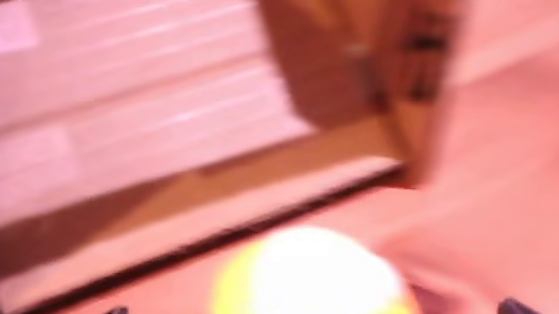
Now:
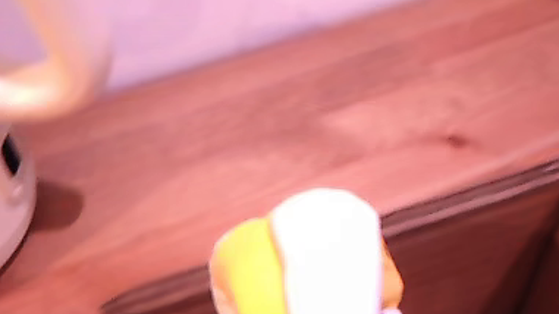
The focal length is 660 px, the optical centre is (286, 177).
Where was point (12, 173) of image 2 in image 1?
out of view
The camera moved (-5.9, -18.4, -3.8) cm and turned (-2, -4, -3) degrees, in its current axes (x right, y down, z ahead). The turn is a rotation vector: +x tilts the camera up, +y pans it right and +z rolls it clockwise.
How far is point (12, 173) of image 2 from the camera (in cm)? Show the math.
Same point in image 1: out of view, so can't triangulate
Depth by eye ≈ 34.3 cm
